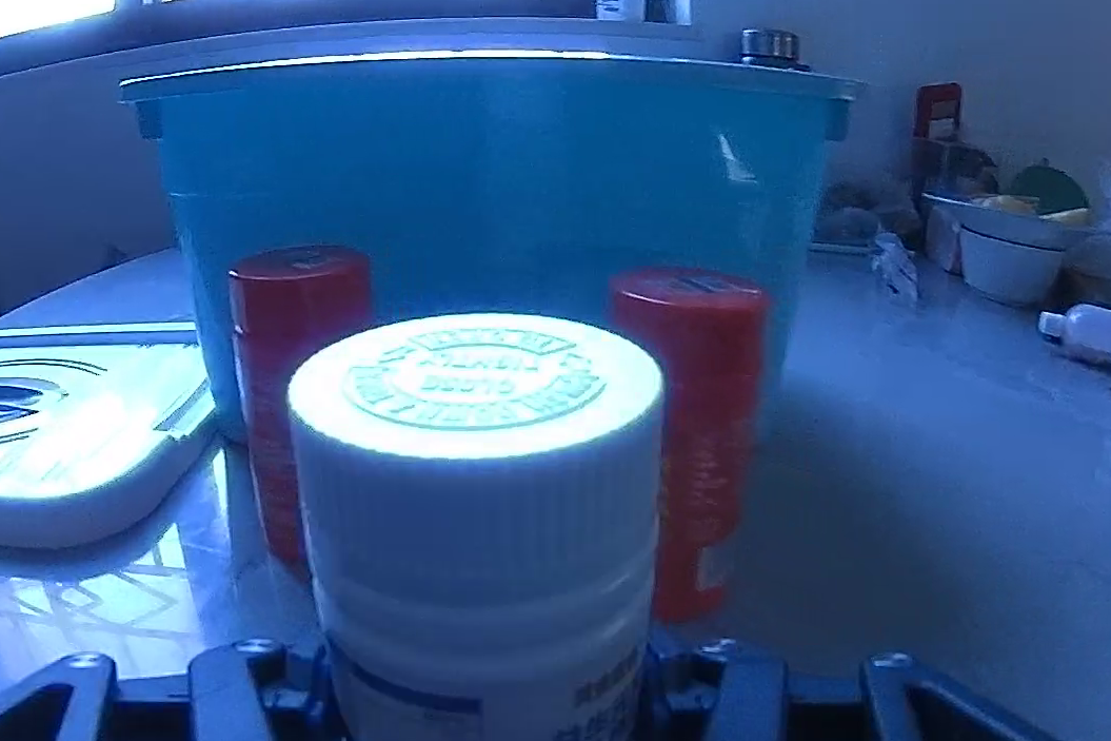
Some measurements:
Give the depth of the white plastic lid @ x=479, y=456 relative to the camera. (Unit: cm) Estimated at 7.0 cm.
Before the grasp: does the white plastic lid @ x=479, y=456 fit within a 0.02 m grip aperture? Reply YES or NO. NO
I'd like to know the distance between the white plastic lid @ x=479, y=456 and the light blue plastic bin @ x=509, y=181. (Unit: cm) Around 23.2 cm, point to point.
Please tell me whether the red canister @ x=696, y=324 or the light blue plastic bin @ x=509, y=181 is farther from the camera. The light blue plastic bin is the more distant one.
